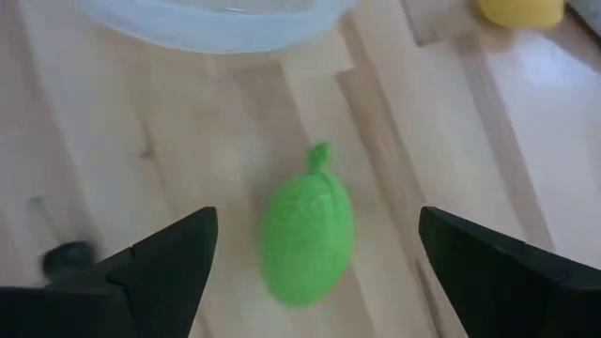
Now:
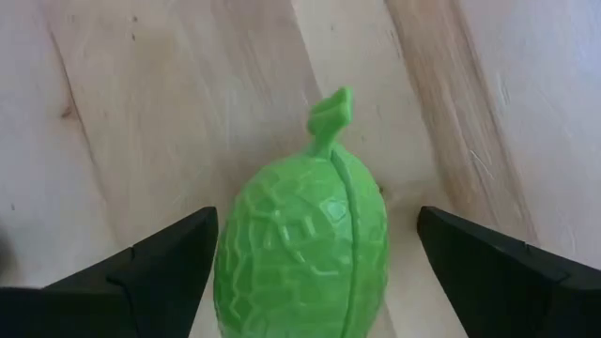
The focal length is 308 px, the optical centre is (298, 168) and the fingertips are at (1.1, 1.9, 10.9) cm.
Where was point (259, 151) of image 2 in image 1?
[271, 172]
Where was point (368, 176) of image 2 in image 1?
[340, 183]
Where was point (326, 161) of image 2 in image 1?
[318, 177]
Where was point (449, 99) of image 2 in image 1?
[379, 141]
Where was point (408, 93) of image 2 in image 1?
[357, 138]
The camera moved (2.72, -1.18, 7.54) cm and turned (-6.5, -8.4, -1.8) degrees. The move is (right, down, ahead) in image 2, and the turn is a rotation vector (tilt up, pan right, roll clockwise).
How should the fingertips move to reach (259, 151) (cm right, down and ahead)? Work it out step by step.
Same point in image 1: (271, 172)
Lens distortion: small
Corrected for the turn = (271, 172) rotated by (6.5, 8.4, 1.8) degrees = (317, 137)
Shift in x = 317 - 259 = 58 px
Pixels from centre = 317 - 298 = 19 px
Depth = (focal length · move right - pixels from centre · move ahead) / shift = (308 · 2.72 - 19 · 7.54) / 58 = (837.76 - 143.26) / 58 = 694.5 / 58 = 12.0 cm
Right of the camera = (x - centre x) · depth / focal length = (259 - 298) · 12.0 / 308 = -1.5 cm
Down from the camera = (y - centre y) · depth / focal length = (151 - 168) · 12.0 / 308 = -0.7 cm
From the fingertips = (right, down, depth) - fingertips = (-1.5, -0.7, 12.0) - (1.1, 1.9, 10.9) = (-2.6, -2.6, 1.1) cm
Between the fingers? no
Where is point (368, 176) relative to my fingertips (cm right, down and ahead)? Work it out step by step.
Same point in image 1: (340, 183)
Lens distortion: small
Corrected for the turn = (340, 183) rotated by (6.5, 8.4, 1.8) degrees = (387, 150)
Shift in y = 150 - 176 = -26 px
Pixels from centre = 150 - 168 = -18 px
Depth = (focal length · move down - pixels from centre · move ahead) / shift = (308 · (-1.18) - (-18) · 7.54) / (-26) = (-363.44 - (-135.72)) / (-26) = -227.72 / (-26) = 8.8 cm
Right of the camera = (x - centre x) · depth / focal length = (368 - 298) · 8.8 / 308 = 2.0 cm
Down from the camera = (y - centre y) · depth / focal length = (176 - 168) · 8.8 / 308 = 0.2 cm
From the fingertips = (right, down, depth) - fingertips = (2.0, 0.2, 8.8) - (1.1, 1.9, 10.9) = (0.9, -1.7, -2.1) cm
Between the fingers? no
